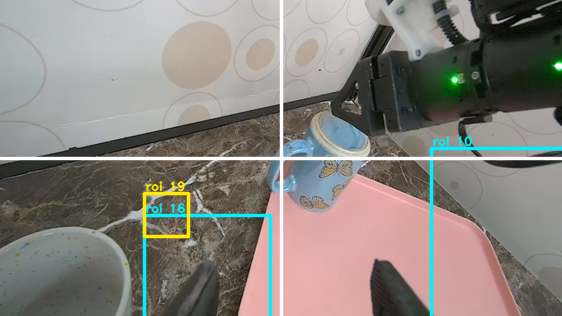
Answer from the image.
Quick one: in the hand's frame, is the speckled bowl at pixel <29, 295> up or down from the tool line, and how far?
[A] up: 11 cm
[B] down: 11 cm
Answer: [B] down: 11 cm
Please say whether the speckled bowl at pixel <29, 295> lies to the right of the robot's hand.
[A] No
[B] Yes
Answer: [A] No
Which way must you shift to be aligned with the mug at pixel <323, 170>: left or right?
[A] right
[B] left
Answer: [A] right
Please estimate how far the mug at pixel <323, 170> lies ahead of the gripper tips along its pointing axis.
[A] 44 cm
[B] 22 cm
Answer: [B] 22 cm
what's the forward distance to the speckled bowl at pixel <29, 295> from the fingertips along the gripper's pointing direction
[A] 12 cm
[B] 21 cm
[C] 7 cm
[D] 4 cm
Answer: [C] 7 cm
